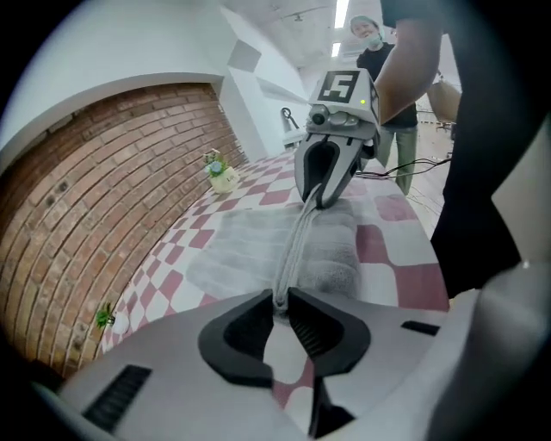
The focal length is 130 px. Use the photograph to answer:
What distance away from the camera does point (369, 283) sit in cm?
11.9

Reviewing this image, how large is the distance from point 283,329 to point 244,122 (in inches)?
45.58

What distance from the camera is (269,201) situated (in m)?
0.324

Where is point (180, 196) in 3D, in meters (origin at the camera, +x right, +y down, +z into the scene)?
(-0.491, -0.131, 0.557)

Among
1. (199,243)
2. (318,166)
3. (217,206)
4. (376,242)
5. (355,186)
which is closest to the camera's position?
(376,242)

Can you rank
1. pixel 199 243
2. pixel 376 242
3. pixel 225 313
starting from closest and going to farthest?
pixel 225 313 < pixel 376 242 < pixel 199 243

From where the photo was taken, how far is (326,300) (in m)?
0.078

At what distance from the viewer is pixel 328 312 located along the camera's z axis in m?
0.062

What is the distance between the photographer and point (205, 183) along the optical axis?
27.22 inches

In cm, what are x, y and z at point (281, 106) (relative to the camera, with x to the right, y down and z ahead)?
(6.7, -199.9, 178.5)

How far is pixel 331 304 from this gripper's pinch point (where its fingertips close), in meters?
0.047

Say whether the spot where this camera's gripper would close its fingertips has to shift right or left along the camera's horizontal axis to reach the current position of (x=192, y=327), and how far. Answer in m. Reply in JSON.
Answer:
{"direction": "left", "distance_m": 0.049}

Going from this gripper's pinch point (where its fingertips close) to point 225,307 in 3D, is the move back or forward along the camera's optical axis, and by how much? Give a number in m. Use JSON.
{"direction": "back", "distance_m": 0.041}

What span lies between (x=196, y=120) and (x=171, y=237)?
721mm

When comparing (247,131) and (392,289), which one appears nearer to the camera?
(392,289)

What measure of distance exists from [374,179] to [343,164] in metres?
0.170

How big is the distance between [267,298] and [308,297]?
31 millimetres

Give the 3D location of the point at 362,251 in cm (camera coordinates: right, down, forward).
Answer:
(11.0, 3.7, 14.9)

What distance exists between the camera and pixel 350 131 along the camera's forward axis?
13.6 cm

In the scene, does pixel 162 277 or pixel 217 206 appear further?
pixel 217 206

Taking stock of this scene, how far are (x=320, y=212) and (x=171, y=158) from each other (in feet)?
2.448

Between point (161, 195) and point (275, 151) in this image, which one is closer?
point (161, 195)

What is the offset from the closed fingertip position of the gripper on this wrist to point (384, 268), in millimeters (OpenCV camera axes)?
(117, 0, 13)

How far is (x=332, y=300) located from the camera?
7.7cm

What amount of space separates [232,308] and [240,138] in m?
1.157

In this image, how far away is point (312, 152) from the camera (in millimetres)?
182

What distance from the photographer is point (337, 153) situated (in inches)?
5.88
